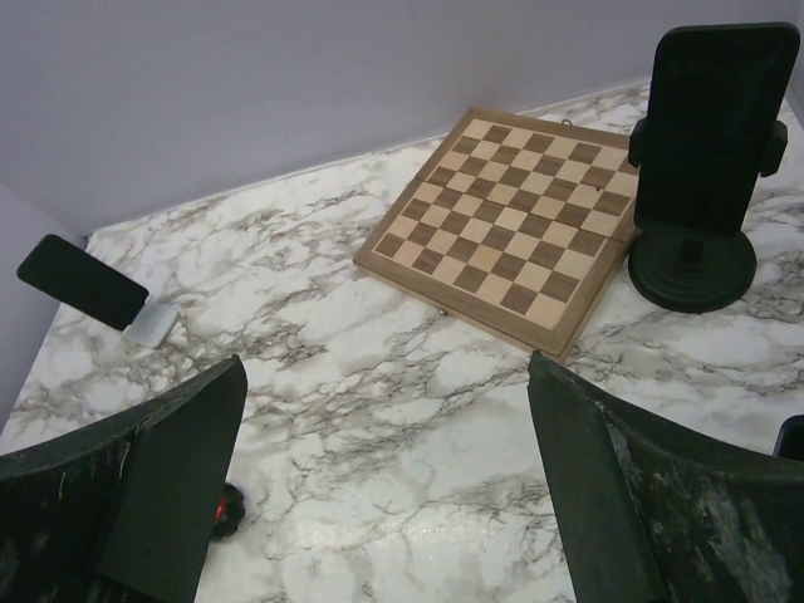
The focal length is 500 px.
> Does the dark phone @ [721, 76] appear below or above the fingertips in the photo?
above
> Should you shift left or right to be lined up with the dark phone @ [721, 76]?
right
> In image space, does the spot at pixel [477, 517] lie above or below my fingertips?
below
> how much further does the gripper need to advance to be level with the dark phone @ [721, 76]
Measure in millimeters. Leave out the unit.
203
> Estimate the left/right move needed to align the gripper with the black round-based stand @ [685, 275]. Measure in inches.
11.0 right
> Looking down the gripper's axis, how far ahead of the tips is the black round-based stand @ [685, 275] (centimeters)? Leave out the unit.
24.4
